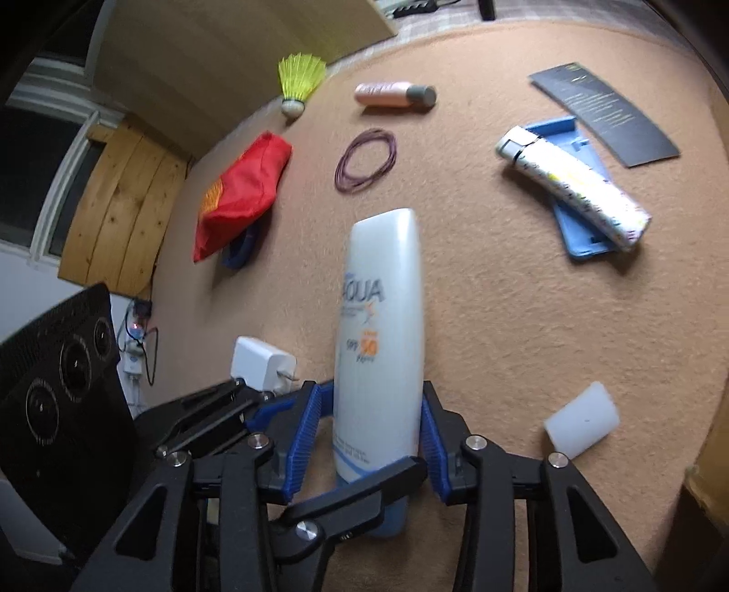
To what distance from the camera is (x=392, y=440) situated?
3.64 inches

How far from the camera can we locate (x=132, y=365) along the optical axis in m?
0.491

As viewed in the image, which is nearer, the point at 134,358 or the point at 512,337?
the point at 512,337

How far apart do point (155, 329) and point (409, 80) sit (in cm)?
58.1

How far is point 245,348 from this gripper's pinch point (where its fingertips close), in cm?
9.9

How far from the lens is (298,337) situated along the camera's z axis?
18.4 centimetres

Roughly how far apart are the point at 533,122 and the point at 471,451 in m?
0.165

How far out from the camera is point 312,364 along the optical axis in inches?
6.79

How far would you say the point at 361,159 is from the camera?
0.178 m

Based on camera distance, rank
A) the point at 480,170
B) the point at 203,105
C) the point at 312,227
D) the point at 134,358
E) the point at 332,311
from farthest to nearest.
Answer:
the point at 134,358 > the point at 203,105 > the point at 312,227 > the point at 332,311 > the point at 480,170

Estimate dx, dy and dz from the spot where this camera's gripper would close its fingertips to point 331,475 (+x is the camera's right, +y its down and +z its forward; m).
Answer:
(-0.022, 0.060, 0.019)

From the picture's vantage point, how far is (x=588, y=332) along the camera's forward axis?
0.088m

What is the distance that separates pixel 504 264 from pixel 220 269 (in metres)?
0.279

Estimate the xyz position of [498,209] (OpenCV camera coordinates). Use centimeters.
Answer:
(6.4, -5.1, 11.9)

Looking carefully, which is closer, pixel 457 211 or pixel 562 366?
pixel 562 366

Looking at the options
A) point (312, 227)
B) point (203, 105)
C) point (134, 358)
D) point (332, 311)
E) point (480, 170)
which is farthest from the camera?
point (134, 358)

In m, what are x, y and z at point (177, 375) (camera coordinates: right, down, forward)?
(-0.276, 0.088, 0.337)

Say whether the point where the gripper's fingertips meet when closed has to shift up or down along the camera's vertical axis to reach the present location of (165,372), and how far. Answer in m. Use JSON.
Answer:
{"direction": "down", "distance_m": 0.061}

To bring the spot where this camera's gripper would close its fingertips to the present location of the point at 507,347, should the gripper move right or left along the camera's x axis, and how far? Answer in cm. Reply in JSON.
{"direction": "right", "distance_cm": 5.9}

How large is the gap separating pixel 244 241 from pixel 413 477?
233 mm

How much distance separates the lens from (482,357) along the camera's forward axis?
11.4cm

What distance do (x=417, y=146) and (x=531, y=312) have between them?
121 mm

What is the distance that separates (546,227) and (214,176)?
480mm

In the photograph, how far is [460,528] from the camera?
10.0 centimetres

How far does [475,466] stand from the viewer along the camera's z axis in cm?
6.9

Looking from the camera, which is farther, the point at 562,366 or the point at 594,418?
the point at 562,366

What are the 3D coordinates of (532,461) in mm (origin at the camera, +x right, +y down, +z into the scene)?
(52, 46, 68)
